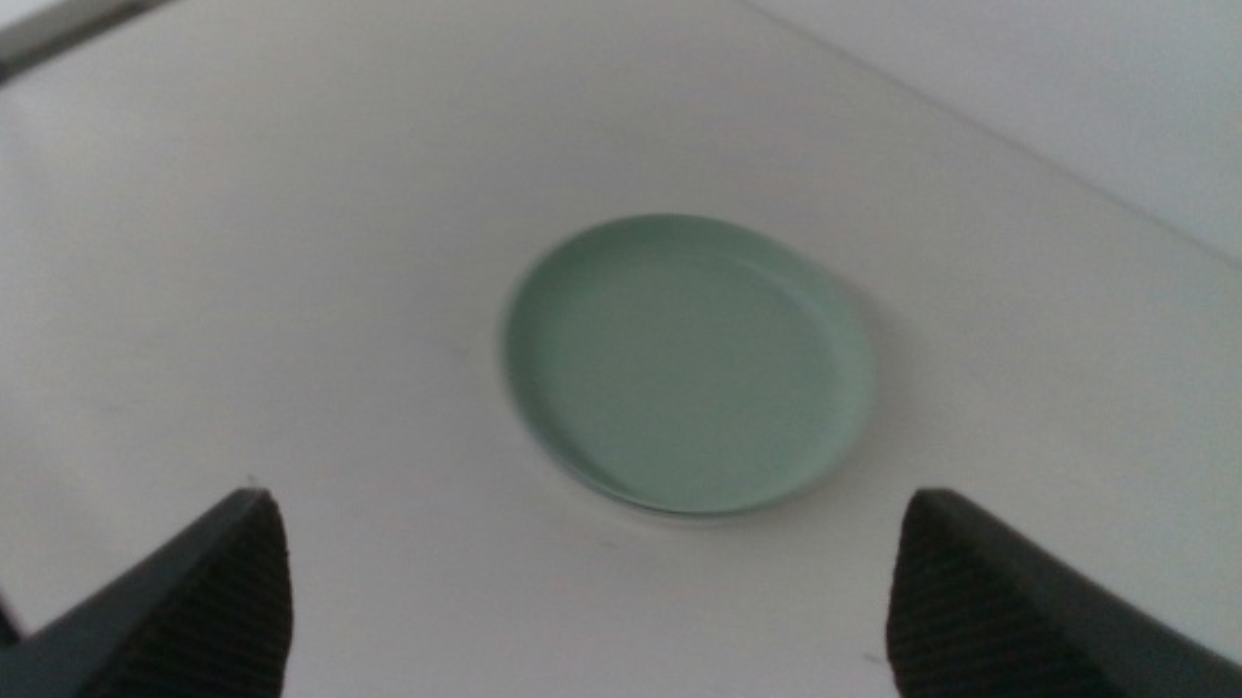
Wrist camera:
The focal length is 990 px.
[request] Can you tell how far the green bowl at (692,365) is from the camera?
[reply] I'd say 51.4 centimeters.
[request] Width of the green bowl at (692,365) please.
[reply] I'd say 18.7 centimeters.
